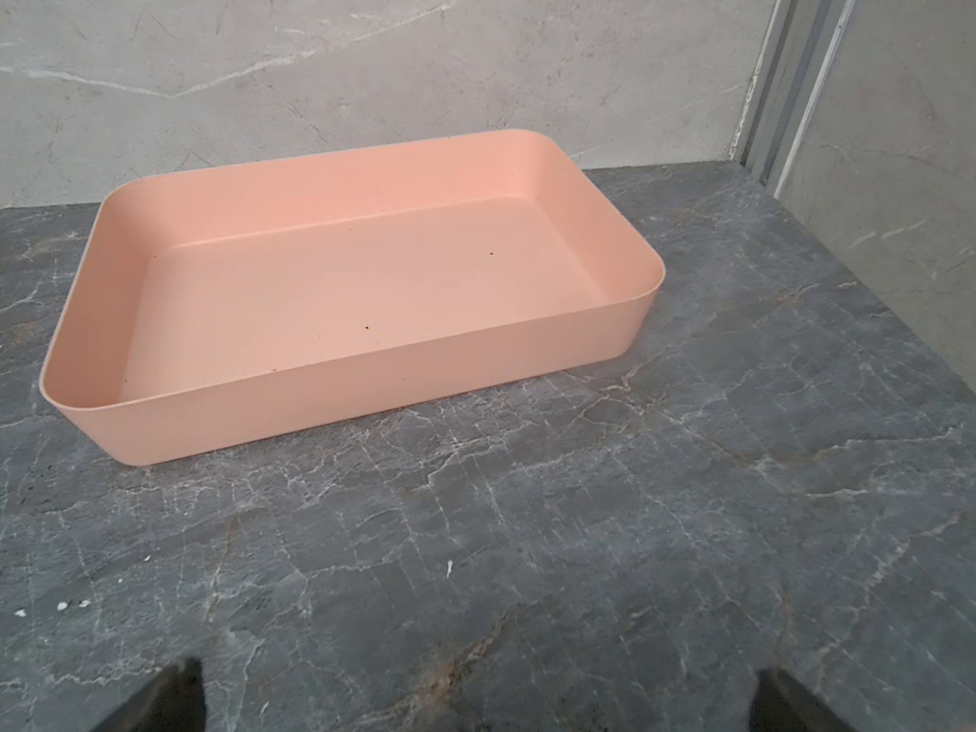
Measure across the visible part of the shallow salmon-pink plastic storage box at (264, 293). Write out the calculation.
Physical span ≈ 28.7 cm
Opposite edges: (51, 343), (617, 212)
Span in pixels = √((617 − 51)² + (343 − 212)²) = 581 px
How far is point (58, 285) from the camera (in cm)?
34.1
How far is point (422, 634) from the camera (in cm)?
19.8
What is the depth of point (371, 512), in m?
0.23
